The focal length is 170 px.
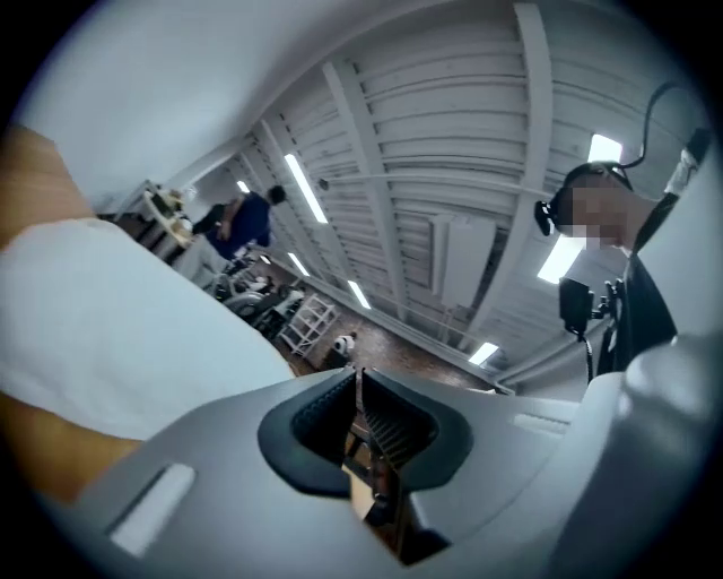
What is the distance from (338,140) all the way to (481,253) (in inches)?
93.69

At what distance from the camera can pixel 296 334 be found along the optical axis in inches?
207.90

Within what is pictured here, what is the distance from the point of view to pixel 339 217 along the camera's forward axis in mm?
3422

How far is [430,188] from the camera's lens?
1.78 metres

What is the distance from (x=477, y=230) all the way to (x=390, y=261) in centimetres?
159.8

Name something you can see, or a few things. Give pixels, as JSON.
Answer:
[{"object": "cloth", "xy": [113, 327]}]

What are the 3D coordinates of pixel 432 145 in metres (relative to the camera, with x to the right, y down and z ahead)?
(0.755, -1.471, 1.383)

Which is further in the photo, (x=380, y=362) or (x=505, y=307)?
(x=380, y=362)

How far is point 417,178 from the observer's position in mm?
1789

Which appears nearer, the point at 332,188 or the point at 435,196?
the point at 435,196

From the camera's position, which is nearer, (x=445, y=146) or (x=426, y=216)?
(x=445, y=146)

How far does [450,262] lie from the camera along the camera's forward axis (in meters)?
2.03

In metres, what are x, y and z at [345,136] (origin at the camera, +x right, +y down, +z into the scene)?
(-0.187, -2.027, 1.841)

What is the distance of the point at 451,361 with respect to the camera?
3.79 meters

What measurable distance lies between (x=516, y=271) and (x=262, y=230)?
3.01 metres

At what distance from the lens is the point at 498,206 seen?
140.5cm

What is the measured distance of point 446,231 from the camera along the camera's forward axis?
5.805 ft

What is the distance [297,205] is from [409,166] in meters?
3.25
